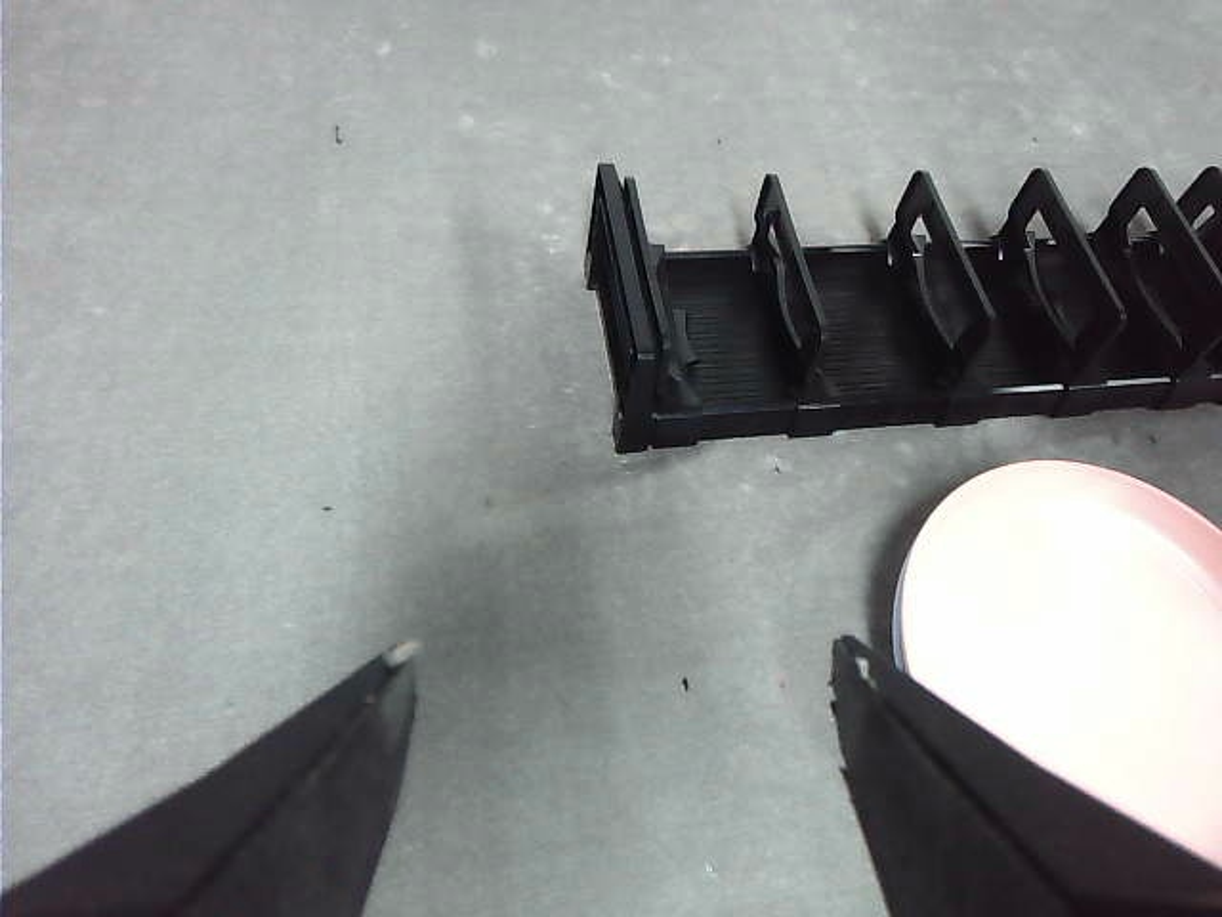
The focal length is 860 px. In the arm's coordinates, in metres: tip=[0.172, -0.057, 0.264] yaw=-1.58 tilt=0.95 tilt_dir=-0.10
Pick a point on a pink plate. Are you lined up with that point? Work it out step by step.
Pink plate: pixel (1070, 640)
Spot straight below the gripper: (555, 903)
Offset right in the picture ~ 0.232 m
Offset up in the picture ~ 0.109 m
Picture right, in the arm's axes = (cos(yaw), sin(yaw)) = (cos(-1.58), sin(-1.58)) = (-0.009, -1.000)
Picture up, in the arm's axes = (-sin(yaw), cos(yaw)) = (1.000, -0.009)
Move = offset right * picture right + offset up * picture up = 0.232 * (-0.009, -1.000) + 0.109 * (1.000, -0.009) = (0.107, -0.233) m
New position = tip + move = (0.172, -0.057) + (0.107, -0.233) = (0.279, -0.290) m
Length of the move = sqrt(0.107**2 + (-0.233)**2) = 0.256 m
Lined up (within 0.02 m)? 0.256 >= 0.02, so no
